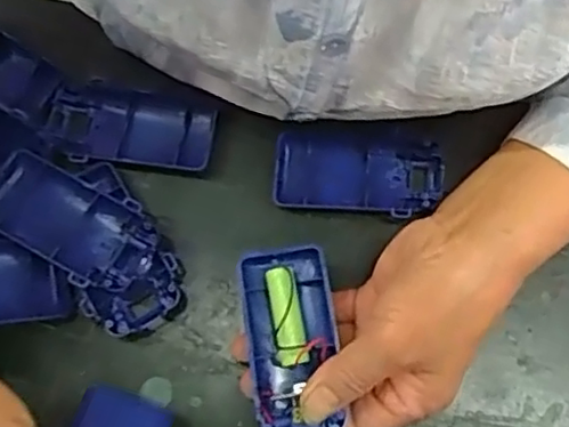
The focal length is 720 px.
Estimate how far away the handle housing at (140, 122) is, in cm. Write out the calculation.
Endpoints: (47, 114), (213, 142)
Real span ~ 9.9 cm
Span in the image = sqrt((213 - 47)**2 + (142 - 114)**2) = 168 px
Distance = focal length * real span / span in the image = 720 * 9.9 / 168 = 42.4 cm
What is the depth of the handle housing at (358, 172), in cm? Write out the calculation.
Endpoints: (275, 164), (444, 178)
Real span ~ 9.9 cm
Span in the image = sqrt((444 - 275)**2 + (178 - 164)**2) = 170 px
Distance = focal length * real span / span in the image = 720 * 9.9 / 170 = 41.9 cm
